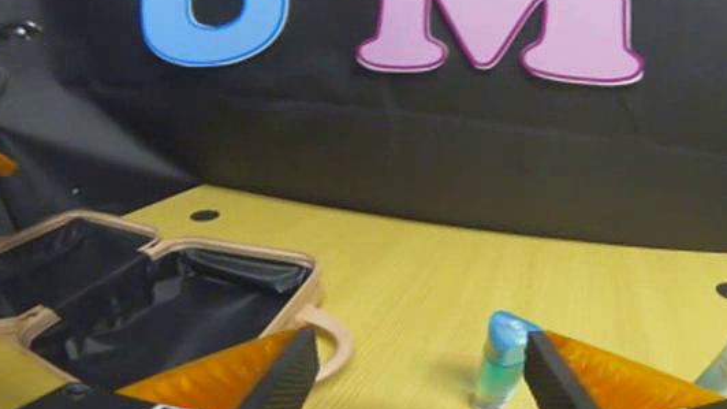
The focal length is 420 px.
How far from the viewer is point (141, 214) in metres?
0.759

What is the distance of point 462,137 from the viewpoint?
1.850 ft

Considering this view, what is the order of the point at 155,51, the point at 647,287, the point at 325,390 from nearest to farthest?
the point at 325,390 < the point at 647,287 < the point at 155,51

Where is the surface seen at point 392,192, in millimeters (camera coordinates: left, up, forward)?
(-47, 23, 673)

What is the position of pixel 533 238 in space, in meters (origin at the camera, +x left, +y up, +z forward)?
(-0.270, -0.063, 0.622)

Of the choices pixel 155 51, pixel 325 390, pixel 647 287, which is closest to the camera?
pixel 325 390

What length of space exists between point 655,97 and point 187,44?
2.403 feet

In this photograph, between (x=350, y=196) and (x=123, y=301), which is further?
(x=350, y=196)

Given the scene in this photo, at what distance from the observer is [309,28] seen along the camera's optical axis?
537 millimetres

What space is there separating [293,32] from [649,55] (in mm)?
492

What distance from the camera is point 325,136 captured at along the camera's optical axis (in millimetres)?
650

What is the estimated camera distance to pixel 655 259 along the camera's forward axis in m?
0.529

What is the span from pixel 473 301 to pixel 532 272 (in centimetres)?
11.7

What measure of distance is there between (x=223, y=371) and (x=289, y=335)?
36mm

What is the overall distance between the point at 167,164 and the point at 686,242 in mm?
1017

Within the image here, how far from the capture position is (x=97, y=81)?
63.7 centimetres

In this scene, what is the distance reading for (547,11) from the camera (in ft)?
1.342

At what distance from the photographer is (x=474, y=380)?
0.346 metres

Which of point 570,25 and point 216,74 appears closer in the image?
point 570,25

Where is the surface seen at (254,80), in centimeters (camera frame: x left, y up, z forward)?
(18.0, 22.4, 62.5)

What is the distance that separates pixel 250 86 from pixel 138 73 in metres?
0.262

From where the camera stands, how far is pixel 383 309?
0.470 m
